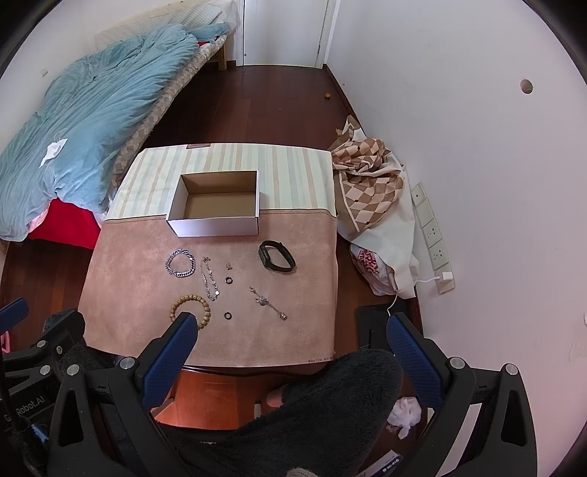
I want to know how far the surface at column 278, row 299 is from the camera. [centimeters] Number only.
41.7

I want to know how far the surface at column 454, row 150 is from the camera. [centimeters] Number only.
57.0

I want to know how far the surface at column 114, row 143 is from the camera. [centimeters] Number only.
47.0

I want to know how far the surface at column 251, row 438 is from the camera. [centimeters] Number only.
27.7

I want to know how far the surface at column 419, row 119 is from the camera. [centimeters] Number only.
71.7

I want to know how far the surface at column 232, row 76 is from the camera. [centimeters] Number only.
167.6

